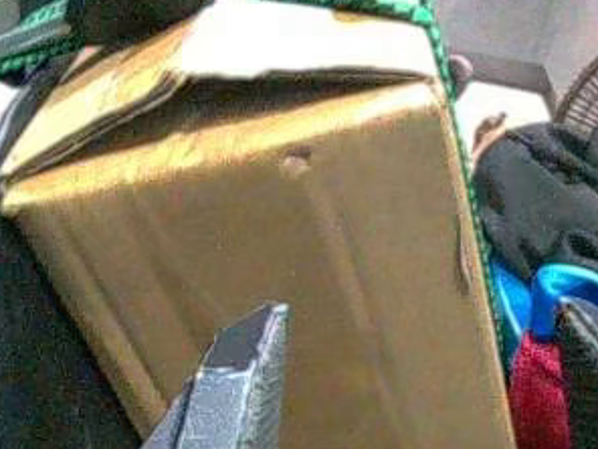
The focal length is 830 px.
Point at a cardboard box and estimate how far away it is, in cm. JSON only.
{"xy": [259, 154], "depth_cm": 19.5}
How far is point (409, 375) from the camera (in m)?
0.239
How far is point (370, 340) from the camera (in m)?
0.230
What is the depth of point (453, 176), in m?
0.206
